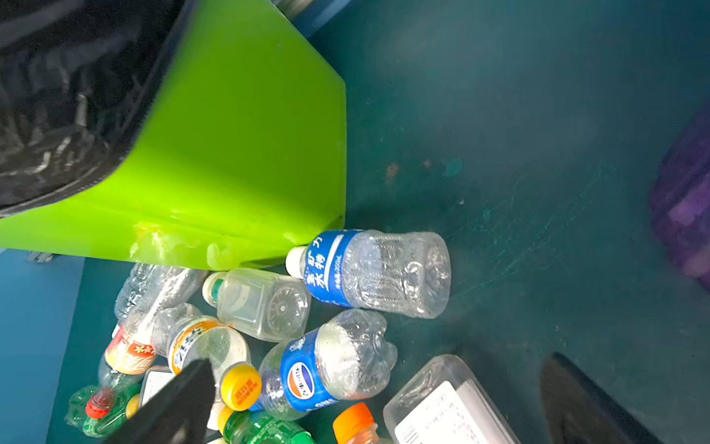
1. How far is the point at (x=504, y=230) from the point at (x=539, y=208)? Use inches.
1.2 inches
2. Depth estimate for the point at (x=532, y=349), please. Use inches.
9.6 inches
3. How far is the point at (x=443, y=338) from me, looking through this camera? Use inches.
11.2 inches
4. Looking from the camera, how much further away is the point at (x=64, y=360) than the point at (x=504, y=230)? Use inches.
19.2 inches
5. The point at (x=539, y=208) or the point at (x=116, y=81), farther from camera?
the point at (x=539, y=208)
6. Find the depth of the point at (x=590, y=244). Use inches.
9.2 inches
7. Give an estimate of the distance between the point at (x=532, y=349) and the point at (x=443, y=338). Use inches.
2.7 inches
